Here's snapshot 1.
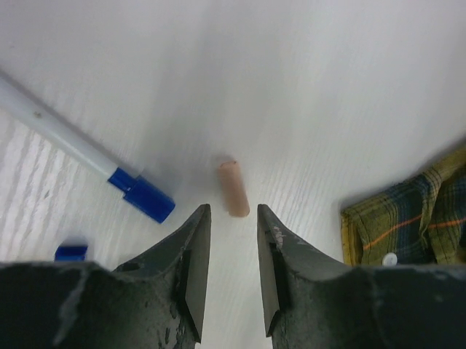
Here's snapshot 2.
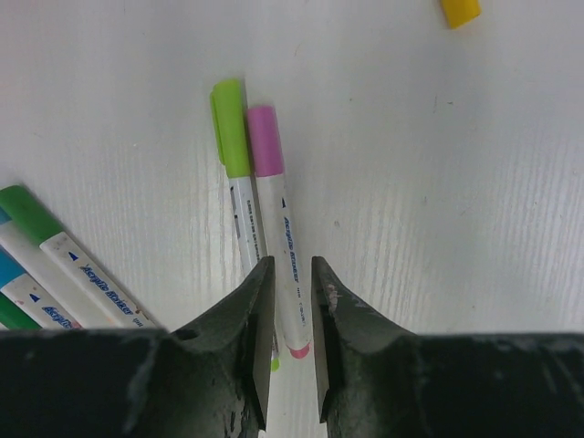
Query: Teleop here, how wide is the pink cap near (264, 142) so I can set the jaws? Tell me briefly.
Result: roughly 0.013 m
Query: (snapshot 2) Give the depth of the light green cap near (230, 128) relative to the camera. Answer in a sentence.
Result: The camera is 0.156 m from the light green cap near (230, 128).
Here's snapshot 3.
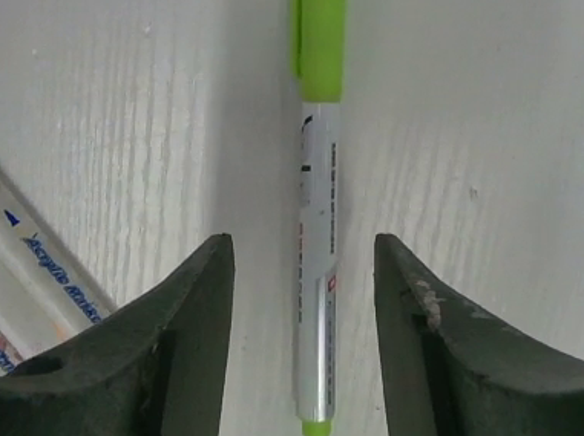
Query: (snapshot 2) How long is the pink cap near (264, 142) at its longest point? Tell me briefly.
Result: Somewhere around 0.031 m.
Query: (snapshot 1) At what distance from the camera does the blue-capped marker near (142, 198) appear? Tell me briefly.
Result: 0.139 m from the camera.
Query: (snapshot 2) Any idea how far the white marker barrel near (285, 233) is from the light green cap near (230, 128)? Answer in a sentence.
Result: It's about 0.054 m.
